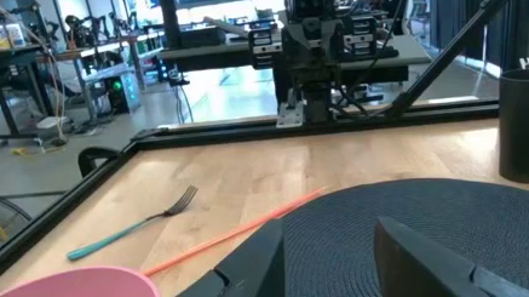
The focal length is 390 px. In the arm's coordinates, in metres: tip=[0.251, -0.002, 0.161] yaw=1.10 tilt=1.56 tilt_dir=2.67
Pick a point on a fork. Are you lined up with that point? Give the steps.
Fork: pixel (131, 228)
Spot straight below the gripper: below the image
Gap right in the image ≈ -0.228 m
Gap up in the image ≈ 0.332 m
Image right, in the arm's axes = (cos(yaw), sin(yaw)) = (cos(1.10), sin(1.10)) = (0.454, 0.891)
Image up, in the arm's axes = (-sin(yaw), cos(yaw)) = (-0.891, 0.454)
Move = gap right × image right + gap up × image up = -0.228 × (0.454, 0.891) + 0.332 × (-0.891, 0.454) = (-0.399, -0.052) m
Target = tip + move = (0.251, -0.002) + (-0.399, -0.052) = (-0.148, -0.054) m
Distance to move = √((-0.399)² + (-0.052)²) = 0.402 m
Lined up (within 0.02 m)? 0.402 ≥ 0.02, so no
